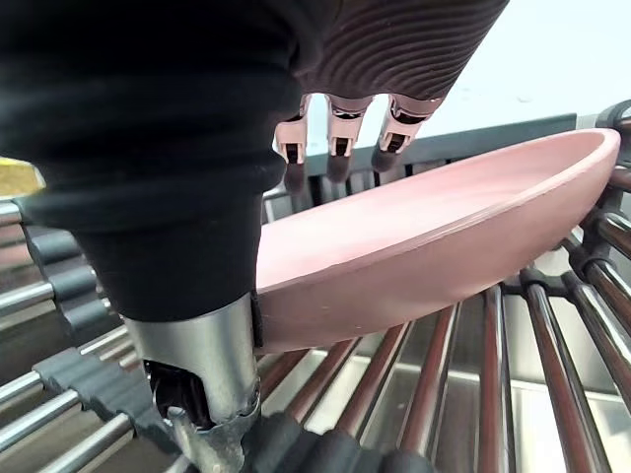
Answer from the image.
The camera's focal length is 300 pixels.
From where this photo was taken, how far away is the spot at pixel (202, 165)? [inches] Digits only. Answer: 1.9
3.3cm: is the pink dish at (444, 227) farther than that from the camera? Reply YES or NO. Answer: YES
